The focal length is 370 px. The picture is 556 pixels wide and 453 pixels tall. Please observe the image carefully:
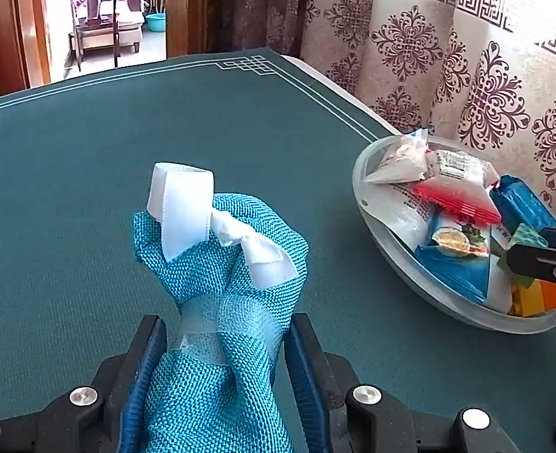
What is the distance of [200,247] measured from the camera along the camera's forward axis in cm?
10.8

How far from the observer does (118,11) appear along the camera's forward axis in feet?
7.915

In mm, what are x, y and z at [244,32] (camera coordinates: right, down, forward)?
(-70, -479, 837)

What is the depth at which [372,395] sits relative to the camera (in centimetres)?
8.0

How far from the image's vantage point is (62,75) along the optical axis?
92.47 inches

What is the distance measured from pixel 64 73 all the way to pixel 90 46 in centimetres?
47.8

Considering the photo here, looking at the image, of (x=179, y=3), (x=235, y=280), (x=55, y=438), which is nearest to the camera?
(x=55, y=438)

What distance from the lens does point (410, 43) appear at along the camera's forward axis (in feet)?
1.906

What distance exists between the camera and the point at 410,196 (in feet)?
0.837

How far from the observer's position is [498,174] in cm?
42.7

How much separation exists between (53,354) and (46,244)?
0.092 meters

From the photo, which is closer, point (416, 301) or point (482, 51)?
point (416, 301)

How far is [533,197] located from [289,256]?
0.894 feet

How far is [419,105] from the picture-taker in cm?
65.7

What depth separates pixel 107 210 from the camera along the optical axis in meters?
0.266

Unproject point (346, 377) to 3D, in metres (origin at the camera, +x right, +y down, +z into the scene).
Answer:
(0.018, 0.038, 0.090)

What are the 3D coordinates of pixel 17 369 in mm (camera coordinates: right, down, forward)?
(-145, 82, 163)

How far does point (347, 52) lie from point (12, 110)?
26.61 inches

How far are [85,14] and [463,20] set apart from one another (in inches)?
113.69

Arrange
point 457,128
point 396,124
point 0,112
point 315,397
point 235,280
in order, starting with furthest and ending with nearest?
point 396,124, point 457,128, point 0,112, point 235,280, point 315,397

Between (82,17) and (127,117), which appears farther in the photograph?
(82,17)

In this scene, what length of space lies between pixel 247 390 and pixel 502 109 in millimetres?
442
